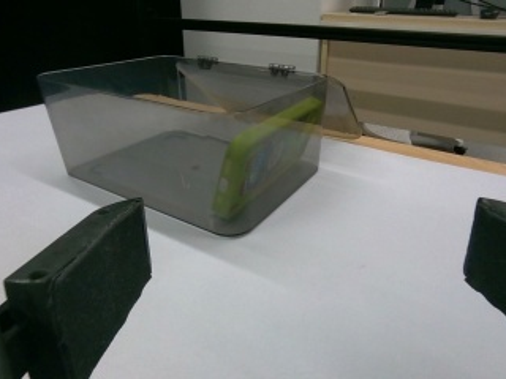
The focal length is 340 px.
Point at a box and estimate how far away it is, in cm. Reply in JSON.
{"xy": [188, 133], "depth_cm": 23.5}
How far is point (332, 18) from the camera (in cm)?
135.2
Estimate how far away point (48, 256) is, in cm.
6.4
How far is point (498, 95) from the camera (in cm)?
118.9
